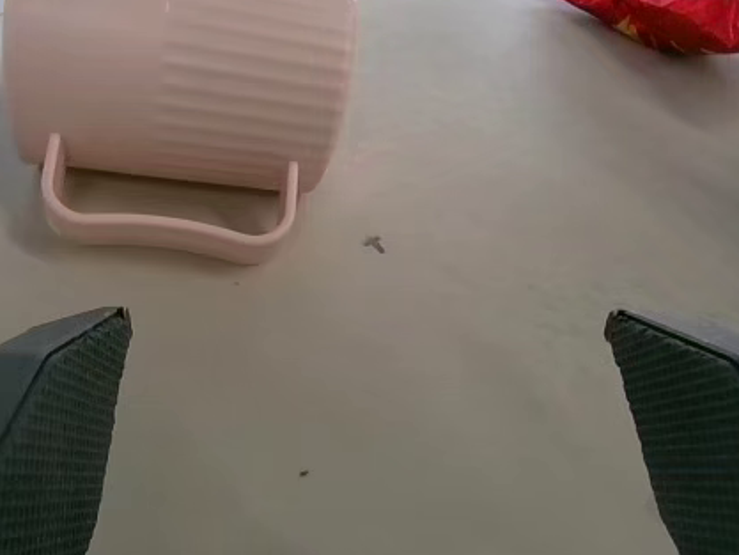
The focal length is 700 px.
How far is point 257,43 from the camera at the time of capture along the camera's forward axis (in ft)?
0.624

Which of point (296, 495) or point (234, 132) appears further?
point (234, 132)

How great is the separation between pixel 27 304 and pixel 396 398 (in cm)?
9.4

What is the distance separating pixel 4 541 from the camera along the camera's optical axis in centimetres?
6.0

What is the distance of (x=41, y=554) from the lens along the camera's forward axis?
67 millimetres

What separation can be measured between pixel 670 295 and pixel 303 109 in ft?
0.429

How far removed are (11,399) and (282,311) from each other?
0.121 meters

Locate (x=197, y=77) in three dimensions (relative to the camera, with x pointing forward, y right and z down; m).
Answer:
(0.188, -0.047, -0.055)

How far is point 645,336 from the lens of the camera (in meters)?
0.097

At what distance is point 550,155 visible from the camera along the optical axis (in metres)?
0.293

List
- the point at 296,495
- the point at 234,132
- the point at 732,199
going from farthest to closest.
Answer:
the point at 732,199, the point at 234,132, the point at 296,495

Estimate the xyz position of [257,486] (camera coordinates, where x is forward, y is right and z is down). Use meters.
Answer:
(0.142, -0.023, 0.043)

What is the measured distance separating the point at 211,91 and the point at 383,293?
0.244 feet

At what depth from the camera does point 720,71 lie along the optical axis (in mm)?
422

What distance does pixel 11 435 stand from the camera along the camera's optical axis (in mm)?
62

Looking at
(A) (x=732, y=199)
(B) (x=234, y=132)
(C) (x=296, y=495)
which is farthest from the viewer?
(A) (x=732, y=199)

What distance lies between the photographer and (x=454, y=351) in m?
0.190

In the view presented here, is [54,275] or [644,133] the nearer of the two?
[54,275]

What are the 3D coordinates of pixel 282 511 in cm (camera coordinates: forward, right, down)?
(13.9, -1.8, 4.7)

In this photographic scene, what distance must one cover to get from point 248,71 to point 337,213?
0.056 metres

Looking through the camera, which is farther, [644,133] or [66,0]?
[644,133]

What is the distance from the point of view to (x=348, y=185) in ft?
0.791

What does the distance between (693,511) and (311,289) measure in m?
0.125
